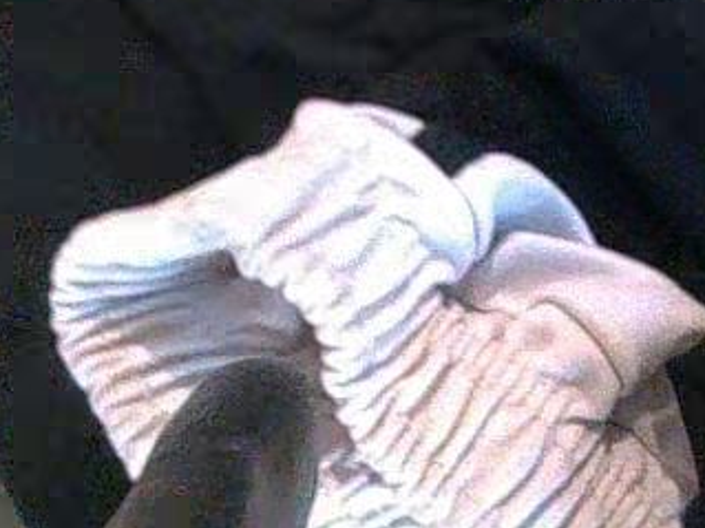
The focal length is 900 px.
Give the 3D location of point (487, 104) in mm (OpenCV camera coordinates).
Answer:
(32, -37, 212)

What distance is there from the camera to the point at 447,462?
0.141 meters

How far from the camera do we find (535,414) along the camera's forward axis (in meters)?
0.149

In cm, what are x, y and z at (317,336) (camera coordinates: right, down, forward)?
(-0.6, 1.3, 15.3)

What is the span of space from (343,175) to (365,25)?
0.108 meters

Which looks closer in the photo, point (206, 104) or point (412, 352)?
point (412, 352)

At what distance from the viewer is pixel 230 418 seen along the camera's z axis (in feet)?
0.285

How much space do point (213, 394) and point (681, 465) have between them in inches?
3.90

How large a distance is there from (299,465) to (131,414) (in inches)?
2.94

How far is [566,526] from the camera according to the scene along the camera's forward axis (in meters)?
0.146

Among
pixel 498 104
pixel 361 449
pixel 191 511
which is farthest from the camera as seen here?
pixel 498 104

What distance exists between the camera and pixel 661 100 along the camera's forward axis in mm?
221

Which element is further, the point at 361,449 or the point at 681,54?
the point at 681,54

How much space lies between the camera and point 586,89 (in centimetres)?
21.1

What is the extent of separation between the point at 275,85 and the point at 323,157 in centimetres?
8.3

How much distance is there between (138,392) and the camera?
160 millimetres

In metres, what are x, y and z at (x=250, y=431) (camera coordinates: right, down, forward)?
(-0.009, 0.016, 0.084)

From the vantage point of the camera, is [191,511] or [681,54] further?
[681,54]

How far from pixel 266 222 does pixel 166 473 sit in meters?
0.069

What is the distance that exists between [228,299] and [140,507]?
3.38 inches

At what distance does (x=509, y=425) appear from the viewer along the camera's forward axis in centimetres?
14.7

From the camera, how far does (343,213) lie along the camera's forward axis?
0.149 meters

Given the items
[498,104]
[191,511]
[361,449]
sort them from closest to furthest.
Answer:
[191,511] → [361,449] → [498,104]
